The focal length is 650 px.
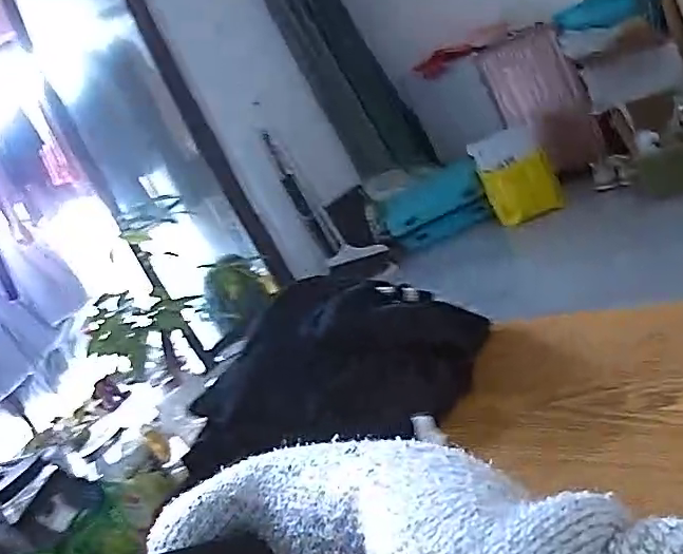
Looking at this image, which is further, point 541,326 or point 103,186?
point 103,186

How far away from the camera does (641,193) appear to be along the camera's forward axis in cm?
220.5

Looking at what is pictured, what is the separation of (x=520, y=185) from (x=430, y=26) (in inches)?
40.31

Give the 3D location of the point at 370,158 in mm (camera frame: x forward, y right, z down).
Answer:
(3243, 123, -592)

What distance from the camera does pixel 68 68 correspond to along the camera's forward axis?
102.43 inches

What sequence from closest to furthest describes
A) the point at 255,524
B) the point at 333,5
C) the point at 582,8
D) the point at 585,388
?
the point at 255,524 < the point at 585,388 < the point at 582,8 < the point at 333,5

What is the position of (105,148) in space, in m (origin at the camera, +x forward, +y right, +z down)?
(2.699, -1.053, -0.591)

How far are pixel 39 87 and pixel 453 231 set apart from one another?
1966mm

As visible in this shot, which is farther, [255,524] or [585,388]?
[585,388]

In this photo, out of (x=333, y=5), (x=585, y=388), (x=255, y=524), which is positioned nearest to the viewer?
(x=255, y=524)

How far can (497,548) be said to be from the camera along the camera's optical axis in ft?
0.292

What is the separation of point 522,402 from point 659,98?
1884mm

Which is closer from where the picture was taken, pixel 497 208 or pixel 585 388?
pixel 585 388

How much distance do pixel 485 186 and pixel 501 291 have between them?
0.717 m

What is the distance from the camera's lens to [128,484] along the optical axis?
29.08 inches

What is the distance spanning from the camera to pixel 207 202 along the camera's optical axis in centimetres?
292.1

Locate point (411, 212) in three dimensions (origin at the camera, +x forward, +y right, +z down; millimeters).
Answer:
(2868, 299, -285)

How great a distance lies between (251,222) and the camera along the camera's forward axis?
295.7 centimetres

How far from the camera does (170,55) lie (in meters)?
2.800

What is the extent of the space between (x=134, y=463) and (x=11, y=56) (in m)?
2.452

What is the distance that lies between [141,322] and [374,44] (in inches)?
103.98

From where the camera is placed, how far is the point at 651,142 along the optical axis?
2.086 meters

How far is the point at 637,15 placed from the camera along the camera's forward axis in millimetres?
2055
